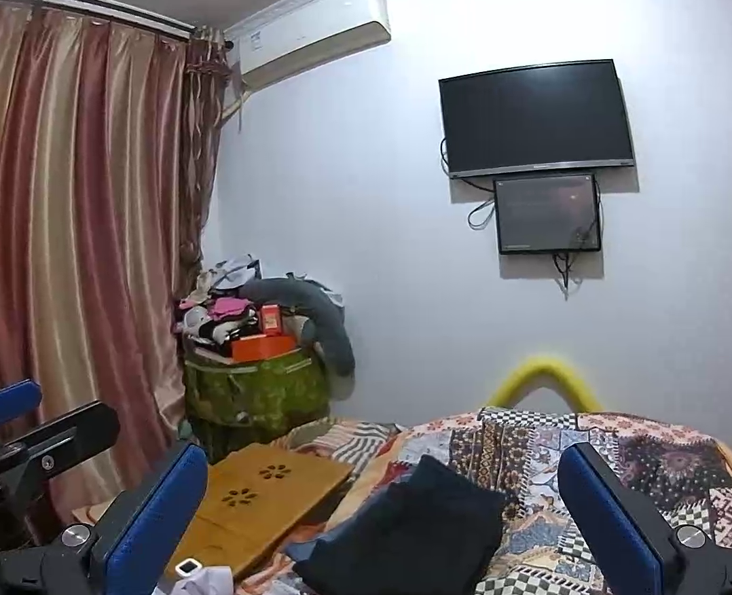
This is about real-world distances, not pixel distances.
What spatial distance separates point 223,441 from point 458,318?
1238mm

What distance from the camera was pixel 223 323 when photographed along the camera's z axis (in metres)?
1.719

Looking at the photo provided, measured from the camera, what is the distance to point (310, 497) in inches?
32.26

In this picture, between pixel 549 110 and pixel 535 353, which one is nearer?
pixel 549 110

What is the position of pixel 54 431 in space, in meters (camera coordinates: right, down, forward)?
(-0.110, 0.044, 0.112)

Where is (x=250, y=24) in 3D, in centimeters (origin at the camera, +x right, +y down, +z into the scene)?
(-67.4, -159.2, 199.0)

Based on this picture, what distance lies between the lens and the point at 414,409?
1.826m

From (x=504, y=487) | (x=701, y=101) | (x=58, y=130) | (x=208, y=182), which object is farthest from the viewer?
(x=208, y=182)

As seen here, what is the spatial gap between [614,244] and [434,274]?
73.8 centimetres

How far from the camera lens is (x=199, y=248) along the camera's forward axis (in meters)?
2.104

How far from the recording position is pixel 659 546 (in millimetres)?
58

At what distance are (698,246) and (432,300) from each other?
111.7 centimetres

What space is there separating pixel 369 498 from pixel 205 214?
1898 millimetres

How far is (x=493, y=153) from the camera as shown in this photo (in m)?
1.485

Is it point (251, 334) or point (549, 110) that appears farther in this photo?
point (251, 334)

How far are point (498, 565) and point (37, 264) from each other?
1.754m

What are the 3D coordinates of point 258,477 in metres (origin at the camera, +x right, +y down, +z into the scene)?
(-0.259, 0.421, 0.905)

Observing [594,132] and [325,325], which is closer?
[594,132]

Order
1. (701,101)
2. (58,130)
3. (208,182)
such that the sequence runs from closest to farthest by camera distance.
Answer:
(701,101)
(58,130)
(208,182)

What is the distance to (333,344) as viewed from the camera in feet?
6.080

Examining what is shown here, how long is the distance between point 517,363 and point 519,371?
37mm

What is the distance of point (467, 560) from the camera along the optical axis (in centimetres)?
46.3

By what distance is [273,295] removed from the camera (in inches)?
71.66
